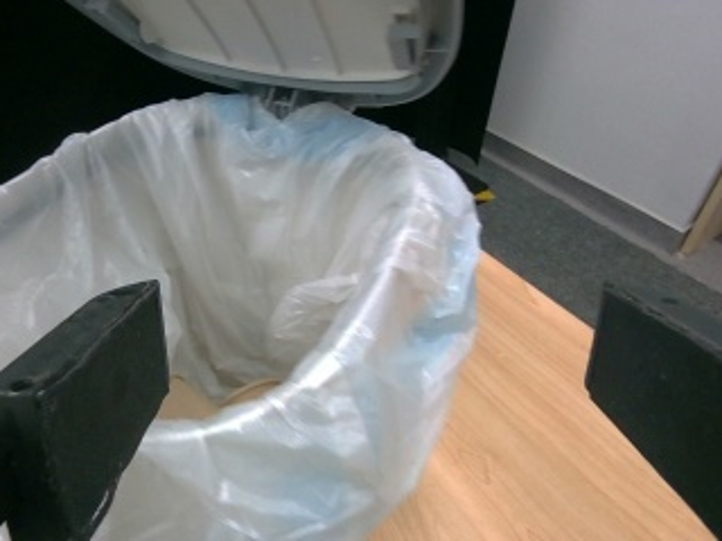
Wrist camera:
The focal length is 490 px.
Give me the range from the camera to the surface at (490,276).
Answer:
I'd estimate 52.6cm.
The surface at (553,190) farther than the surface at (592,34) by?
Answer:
The surface at (553,190) is farther by 29.7cm.
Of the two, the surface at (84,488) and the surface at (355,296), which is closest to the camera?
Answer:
Going with the surface at (84,488).
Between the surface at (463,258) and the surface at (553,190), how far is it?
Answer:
Around 158.2cm, point to point.
